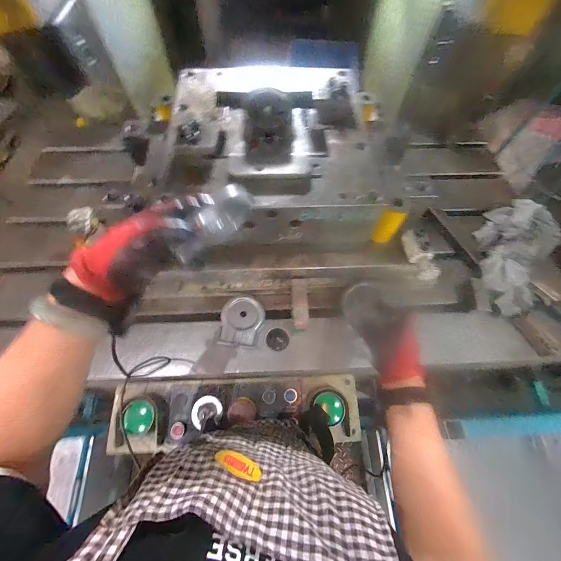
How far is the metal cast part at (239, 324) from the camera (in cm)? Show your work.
Edges: (241, 296), (241, 345)
Real size: about 11.6 cm
Size in pixels = 345 - 296 = 49 px
Focal length: about 260 px
Distance = focal length * real size / size in pixels = 260 * 11.6 / 49 = 61.6 cm
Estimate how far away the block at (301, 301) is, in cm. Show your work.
Edges: (298, 278), (301, 330)
Real size: about 11.1 cm
Size in pixels = sqrt((301 - 298)^2 + (330 - 278)^2) = 52 px
Distance = focal length * real size / size in pixels = 260 * 11.1 / 52 = 55.5 cm
